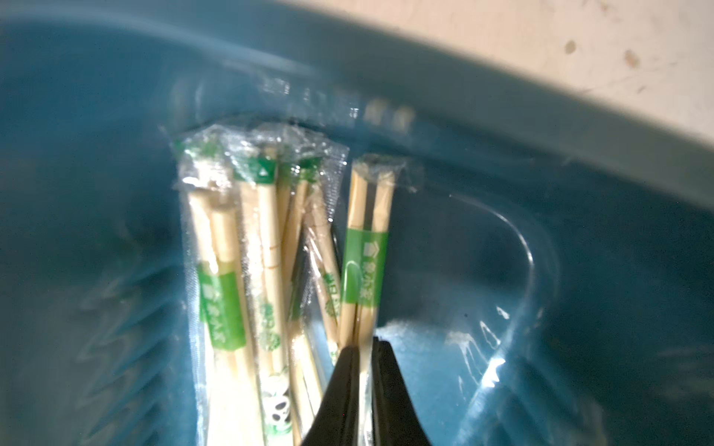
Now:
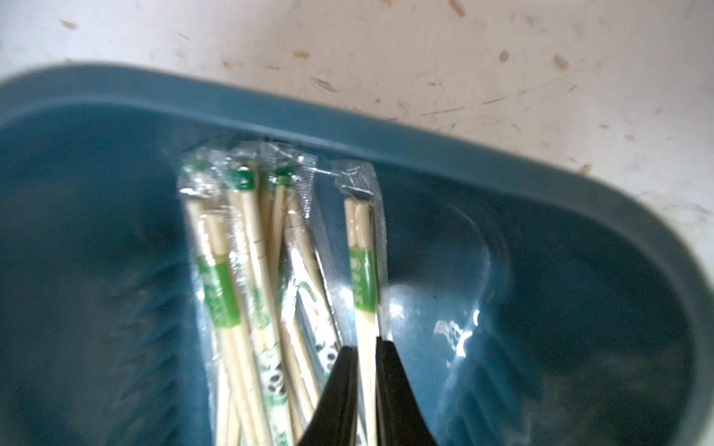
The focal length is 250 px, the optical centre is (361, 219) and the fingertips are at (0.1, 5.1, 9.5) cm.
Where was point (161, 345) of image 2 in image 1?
[143, 365]
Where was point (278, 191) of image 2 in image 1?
[300, 188]
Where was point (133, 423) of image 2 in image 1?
out of view
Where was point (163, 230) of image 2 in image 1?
[155, 227]
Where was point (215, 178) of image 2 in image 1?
[225, 167]
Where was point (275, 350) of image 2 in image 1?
[283, 375]
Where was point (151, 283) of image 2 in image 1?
[135, 291]
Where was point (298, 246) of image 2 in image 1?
[316, 255]
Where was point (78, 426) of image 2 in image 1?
out of view
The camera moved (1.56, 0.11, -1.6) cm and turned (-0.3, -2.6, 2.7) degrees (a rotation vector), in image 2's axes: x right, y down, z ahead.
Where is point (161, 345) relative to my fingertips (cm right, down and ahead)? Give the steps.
Same point in image 1: (143, 365)
Lens distortion: small
With the camera's turn undone = (143, 365) rotated by (0.3, 2.6, -2.7) degrees = (170, 367)
Disparity in y = 367 - 345 = 22 px
Pixels from centre = 367 - 219 = 148 px
Depth = (focal length * move down - pixels from centre * move ahead) / disparity = (250 * 0.11 - 148 * (-1.6)) / 22 = (27.5 - (-236.8)) / 22 = 264.3 / 22 = 12.0 cm
Right of the camera ~ -9.6 cm
Down from the camera ~ 5.7 cm
From the fingertips = (right, down, depth) - fingertips = (-9.6, 5.7, 12.0) - (0.1, 5.1, 9.5) = (-9.7, 0.6, 2.5) cm
Between the fingers? no
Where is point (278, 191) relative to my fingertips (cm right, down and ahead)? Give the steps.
Same point in image 1: (300, 188)
Lens distortion: small
With the camera's turn undone = (300, 188) rotated by (0.3, 2.6, -2.7) degrees = (310, 190)
Disparity in x = 310 - 278 = 32 px
Pixels from centre = 310 - 361 = -51 px
Depth = (focal length * move right - pixels from centre * move ahead) / disparity = (250 * 1.56 - (-51) * (-1.6)) / 32 = (390 - 81.6) / 32 = 308.4 / 32 = 9.6 cm
Right of the camera = (x - centre x) * depth / focal length = (278 - 361) * 9.6 / 250 = -3.2 cm
Down from the camera = (y - centre y) * depth / focal length = (191 - 219) * 9.6 / 250 = -1.1 cm
From the fingertips = (right, down, depth) - fingertips = (-3.2, -1.1, 9.6) - (0.1, 5.1, 9.5) = (-3.3, -6.2, 0.1) cm
Between the fingers? no
